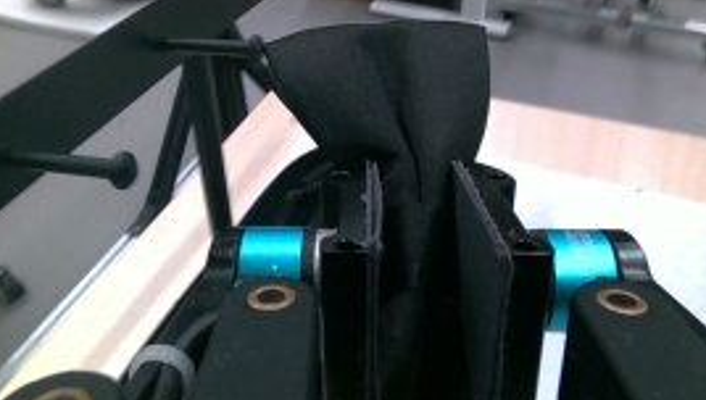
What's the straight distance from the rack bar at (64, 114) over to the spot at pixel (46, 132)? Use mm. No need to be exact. about 8 mm
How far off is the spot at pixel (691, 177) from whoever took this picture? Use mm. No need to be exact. about 437 mm
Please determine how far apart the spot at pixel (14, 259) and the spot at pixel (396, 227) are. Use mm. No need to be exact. about 1330 mm
